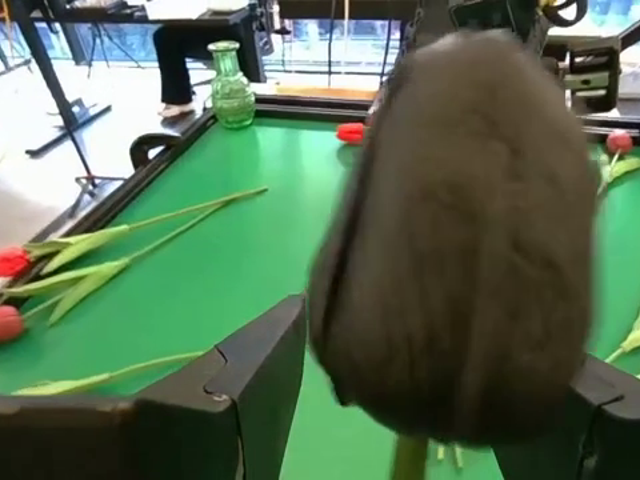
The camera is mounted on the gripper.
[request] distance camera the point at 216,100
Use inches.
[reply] 28.7 inches
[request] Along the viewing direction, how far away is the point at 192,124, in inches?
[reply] 29.2 inches
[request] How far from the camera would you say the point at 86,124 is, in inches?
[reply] 112.9 inches
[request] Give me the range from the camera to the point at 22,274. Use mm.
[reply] 466 millimetres
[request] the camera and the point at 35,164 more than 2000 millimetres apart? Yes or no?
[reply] yes
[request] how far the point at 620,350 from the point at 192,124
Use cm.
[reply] 67.7 centimetres
